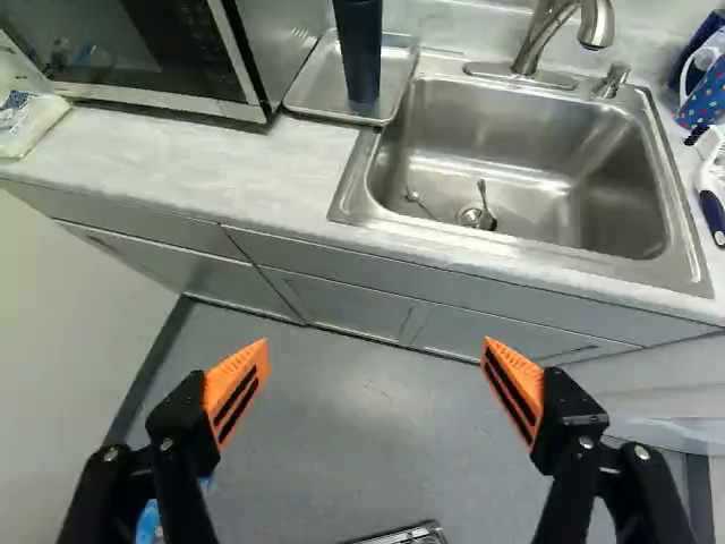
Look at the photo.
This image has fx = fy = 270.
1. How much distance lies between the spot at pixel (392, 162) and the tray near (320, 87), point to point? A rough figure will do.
232 mm.
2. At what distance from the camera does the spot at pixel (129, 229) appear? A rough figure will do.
647 mm.
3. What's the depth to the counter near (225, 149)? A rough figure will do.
538 mm.
